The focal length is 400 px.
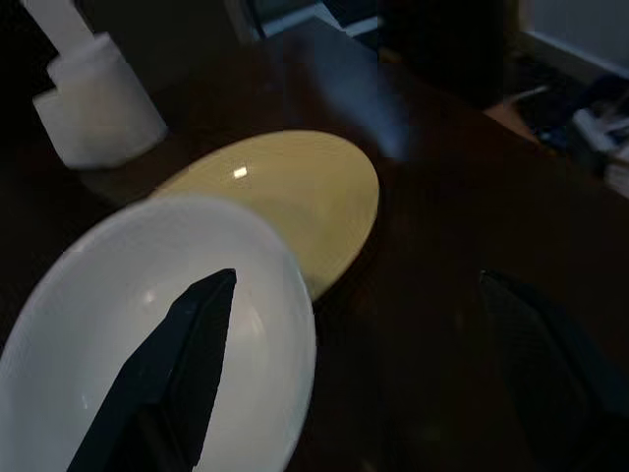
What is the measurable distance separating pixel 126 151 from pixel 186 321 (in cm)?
42.6

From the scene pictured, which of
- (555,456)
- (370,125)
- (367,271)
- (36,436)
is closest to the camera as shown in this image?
(555,456)

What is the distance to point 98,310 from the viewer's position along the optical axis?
0.192 metres

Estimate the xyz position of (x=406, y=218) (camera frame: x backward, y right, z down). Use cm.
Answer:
(-25.8, 5.9, -0.9)

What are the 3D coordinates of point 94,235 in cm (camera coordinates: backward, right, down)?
(-18.6, -10.3, 0.2)

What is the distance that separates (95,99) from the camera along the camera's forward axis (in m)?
0.414

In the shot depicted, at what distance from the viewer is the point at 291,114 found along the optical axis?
410 mm

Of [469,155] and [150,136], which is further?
[150,136]

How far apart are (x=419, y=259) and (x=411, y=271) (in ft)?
0.034

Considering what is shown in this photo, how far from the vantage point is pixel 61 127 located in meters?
0.428

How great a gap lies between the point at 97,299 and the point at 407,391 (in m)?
0.154

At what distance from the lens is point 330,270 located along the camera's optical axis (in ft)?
0.752

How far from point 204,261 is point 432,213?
14.7cm

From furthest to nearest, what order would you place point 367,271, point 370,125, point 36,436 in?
point 370,125 > point 367,271 > point 36,436

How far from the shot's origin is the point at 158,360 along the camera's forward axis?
7.2 cm

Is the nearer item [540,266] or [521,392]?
[521,392]

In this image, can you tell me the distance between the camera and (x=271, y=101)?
44.4 centimetres

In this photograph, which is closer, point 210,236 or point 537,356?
point 537,356

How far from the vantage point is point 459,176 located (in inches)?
10.81

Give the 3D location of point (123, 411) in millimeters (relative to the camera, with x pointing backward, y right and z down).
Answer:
(-64, -31, 29)

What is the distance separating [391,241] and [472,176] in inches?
3.08

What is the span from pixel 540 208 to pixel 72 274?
0.258m

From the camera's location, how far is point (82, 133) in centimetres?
42.7
